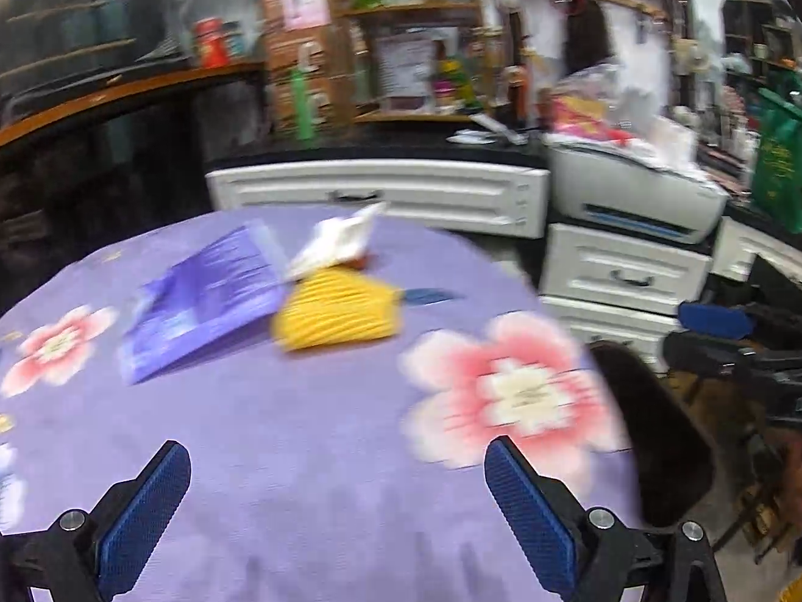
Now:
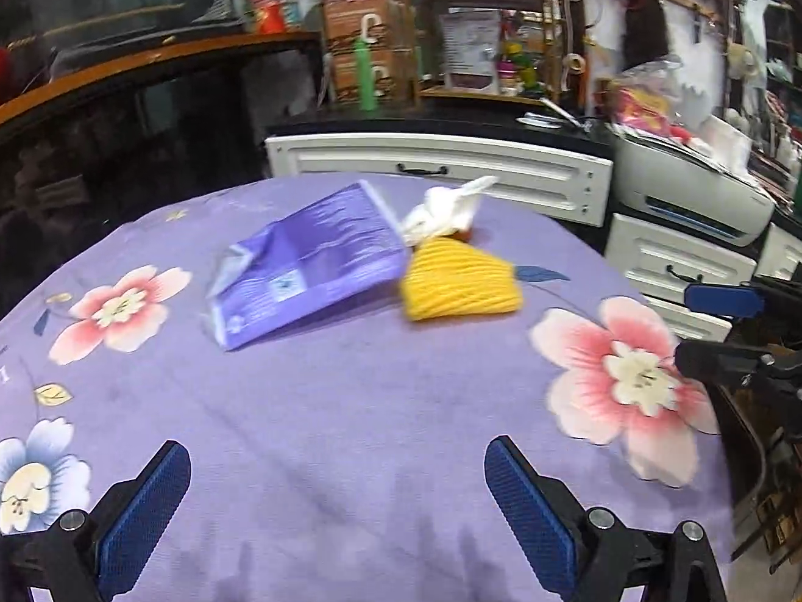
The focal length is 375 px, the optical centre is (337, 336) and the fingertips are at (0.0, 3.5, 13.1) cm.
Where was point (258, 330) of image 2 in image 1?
[156, 365]
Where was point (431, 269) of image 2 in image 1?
[312, 300]
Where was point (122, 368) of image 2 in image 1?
[55, 400]
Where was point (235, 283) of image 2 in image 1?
[140, 323]
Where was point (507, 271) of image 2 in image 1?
[388, 296]
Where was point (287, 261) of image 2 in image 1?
[184, 301]
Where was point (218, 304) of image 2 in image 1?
[125, 343]
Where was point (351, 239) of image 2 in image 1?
[238, 277]
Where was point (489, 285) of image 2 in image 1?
[363, 312]
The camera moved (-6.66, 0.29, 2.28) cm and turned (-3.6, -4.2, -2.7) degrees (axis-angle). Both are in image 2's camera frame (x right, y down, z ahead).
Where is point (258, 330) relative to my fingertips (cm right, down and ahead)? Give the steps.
Match in image 1: (156, 365)
Lens distortion: too large to triangulate
Depth ≈ 25.9 cm
Right of the camera = (x - centre x) × depth / focal length = (258 - 337) × 25.9 / 375 = -5.5 cm
Down from the camera = (y - centre y) × depth / focal length = (330 - 336) × 25.9 / 375 = -0.4 cm
From the fingertips = (right, down, depth) - fingertips = (-5.5, -0.4, 25.9) - (0.0, 3.5, 13.1) = (-5.5, -3.9, 12.8) cm
Would the fingertips close on that exact spot? no
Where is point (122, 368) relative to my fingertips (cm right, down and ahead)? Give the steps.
Match in image 1: (55, 400)
Lens distortion: too large to triangulate
Depth ≈ 26.4 cm
Right of the camera ≈ -17.2 cm
Down from the camera ≈ 2.5 cm
From the fingertips = (right, down, depth) - fingertips = (-17.2, 2.5, 26.4) - (0.0, 3.5, 13.1) = (-17.2, -1.0, 13.3) cm
Would the fingertips close on that exact spot? no
